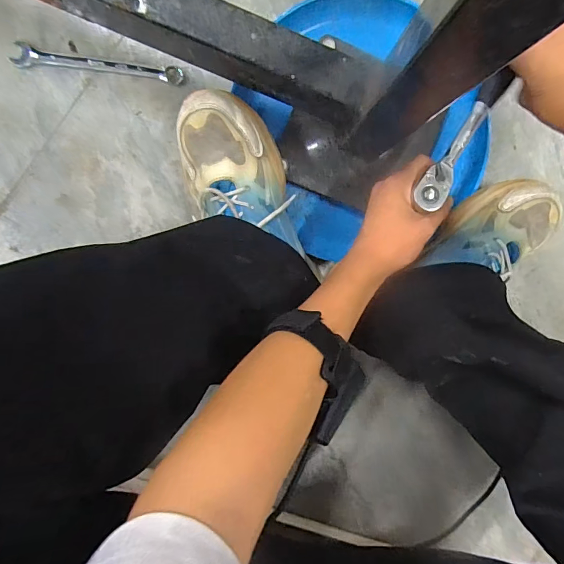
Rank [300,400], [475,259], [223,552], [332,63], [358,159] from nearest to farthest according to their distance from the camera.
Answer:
[223,552]
[300,400]
[332,63]
[475,259]
[358,159]

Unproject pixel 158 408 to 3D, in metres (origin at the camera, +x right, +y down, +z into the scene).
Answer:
(-0.082, 0.083, 0.271)

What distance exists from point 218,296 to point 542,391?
0.865 ft

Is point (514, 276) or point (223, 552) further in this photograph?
point (514, 276)

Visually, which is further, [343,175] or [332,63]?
[343,175]

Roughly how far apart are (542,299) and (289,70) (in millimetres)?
416

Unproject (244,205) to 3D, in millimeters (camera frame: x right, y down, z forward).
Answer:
(-34, -71, 366)

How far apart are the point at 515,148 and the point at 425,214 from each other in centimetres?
22.0

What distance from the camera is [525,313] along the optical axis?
0.494 m

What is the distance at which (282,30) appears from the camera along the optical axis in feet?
1.048

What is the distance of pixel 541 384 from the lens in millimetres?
311

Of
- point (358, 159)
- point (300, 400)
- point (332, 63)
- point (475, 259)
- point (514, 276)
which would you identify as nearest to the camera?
point (300, 400)

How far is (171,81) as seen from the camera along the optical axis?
0.444m

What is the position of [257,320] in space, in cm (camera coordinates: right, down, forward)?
(-2.0, 3.1, 32.8)

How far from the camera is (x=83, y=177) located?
45.7 centimetres

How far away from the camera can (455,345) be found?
0.325m

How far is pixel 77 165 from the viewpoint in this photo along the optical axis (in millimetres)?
454

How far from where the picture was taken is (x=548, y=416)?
12.00 inches

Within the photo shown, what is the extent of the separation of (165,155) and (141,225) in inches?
3.39

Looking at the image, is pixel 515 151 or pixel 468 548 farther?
pixel 468 548

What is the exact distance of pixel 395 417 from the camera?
0.506m

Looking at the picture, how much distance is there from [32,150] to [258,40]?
300 millimetres

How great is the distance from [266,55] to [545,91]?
0.228 m
